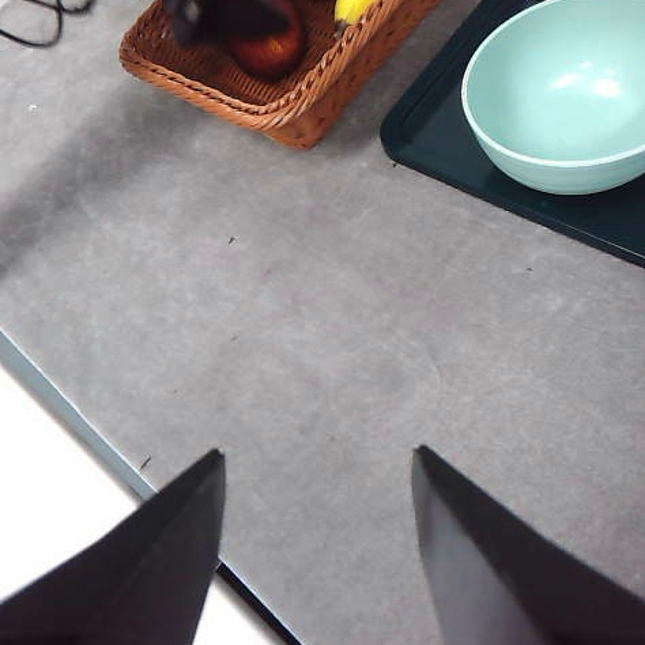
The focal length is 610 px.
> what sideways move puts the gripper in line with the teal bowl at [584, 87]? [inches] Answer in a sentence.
The lateral offset of the teal bowl at [584, 87] from the gripper fingertips is 6.3 inches right.
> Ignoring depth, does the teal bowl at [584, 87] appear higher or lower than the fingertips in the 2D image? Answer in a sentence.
In the 2D image, the teal bowl at [584, 87] appears higher than the fingertips.
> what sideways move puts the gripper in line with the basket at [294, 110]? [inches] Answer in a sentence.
The lateral offset of the basket at [294, 110] from the gripper fingertips is 0.5 inches left.
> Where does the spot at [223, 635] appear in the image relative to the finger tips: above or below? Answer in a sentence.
The spot at [223, 635] appears below the finger tips in the image.
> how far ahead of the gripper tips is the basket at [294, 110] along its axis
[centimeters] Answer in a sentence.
In the pointing direction, the distance still to close between the jaws and the basket at [294, 110] is 28.9 centimeters.
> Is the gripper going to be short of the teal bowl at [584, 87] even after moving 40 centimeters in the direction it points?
no
